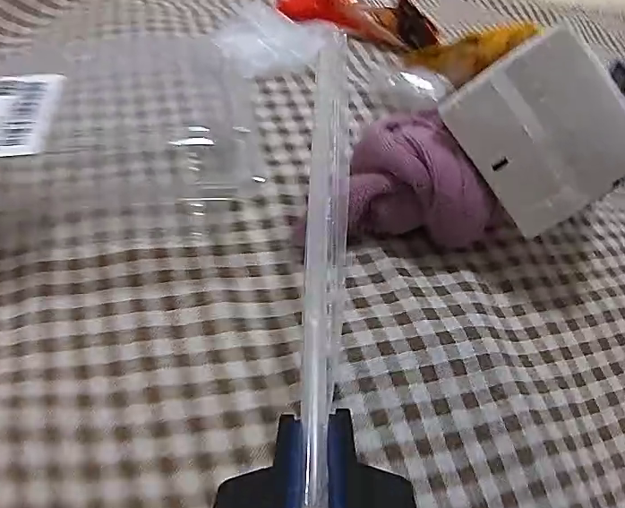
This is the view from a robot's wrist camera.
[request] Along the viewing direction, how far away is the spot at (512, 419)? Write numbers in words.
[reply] nineteen centimetres
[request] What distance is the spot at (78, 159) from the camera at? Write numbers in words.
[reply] nineteen centimetres
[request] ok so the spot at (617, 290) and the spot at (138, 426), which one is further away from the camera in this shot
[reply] the spot at (617, 290)
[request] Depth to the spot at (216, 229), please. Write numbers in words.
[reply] twenty-four centimetres
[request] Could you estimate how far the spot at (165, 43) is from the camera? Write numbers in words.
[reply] twenty-four centimetres
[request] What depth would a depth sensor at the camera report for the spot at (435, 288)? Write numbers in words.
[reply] twenty-four centimetres
